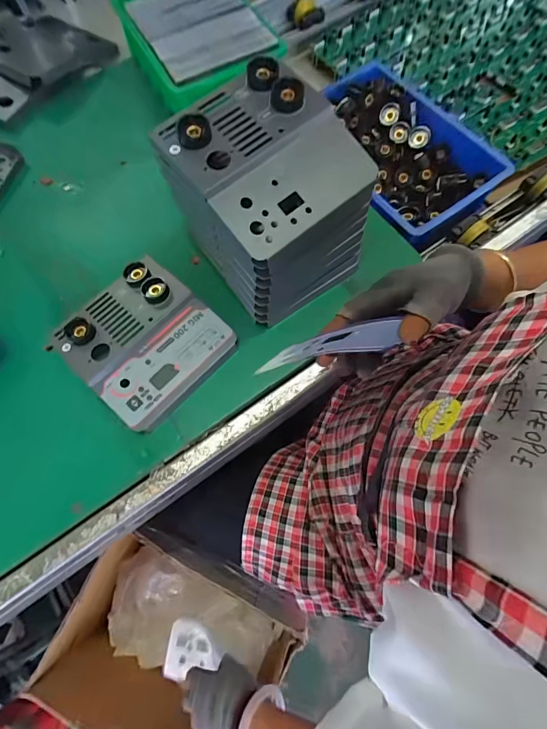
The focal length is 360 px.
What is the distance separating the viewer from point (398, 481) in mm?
253

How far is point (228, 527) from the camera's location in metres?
0.533

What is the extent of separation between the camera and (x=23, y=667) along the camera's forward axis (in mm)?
661

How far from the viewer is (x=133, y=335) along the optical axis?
40.9cm

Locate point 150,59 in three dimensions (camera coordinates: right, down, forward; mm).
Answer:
(-165, -407, 482)

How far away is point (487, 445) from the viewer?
0.229 meters

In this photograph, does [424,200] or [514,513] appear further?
[424,200]

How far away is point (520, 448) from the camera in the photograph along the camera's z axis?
219mm

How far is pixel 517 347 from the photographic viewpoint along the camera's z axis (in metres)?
0.246

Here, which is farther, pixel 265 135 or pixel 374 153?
pixel 374 153

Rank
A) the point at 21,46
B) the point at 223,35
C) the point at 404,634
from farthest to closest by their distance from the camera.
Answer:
1. the point at 21,46
2. the point at 223,35
3. the point at 404,634

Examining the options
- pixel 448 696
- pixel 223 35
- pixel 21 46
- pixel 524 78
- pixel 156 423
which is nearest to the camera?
pixel 448 696

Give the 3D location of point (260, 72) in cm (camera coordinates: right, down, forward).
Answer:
(-1.2, -27.6, 34.2)

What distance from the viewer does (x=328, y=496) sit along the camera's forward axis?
0.437 metres

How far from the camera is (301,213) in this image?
13.21 inches

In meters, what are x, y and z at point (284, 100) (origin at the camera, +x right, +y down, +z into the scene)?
(0.011, -0.247, 0.338)

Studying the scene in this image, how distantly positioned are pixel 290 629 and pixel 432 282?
22.79 inches

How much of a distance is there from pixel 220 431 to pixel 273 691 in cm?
29.5

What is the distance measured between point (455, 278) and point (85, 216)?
501 mm

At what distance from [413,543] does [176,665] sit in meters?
0.550

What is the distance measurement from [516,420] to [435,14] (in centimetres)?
89.8

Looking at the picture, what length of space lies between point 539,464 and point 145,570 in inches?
29.66

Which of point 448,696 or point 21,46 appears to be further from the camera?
point 21,46
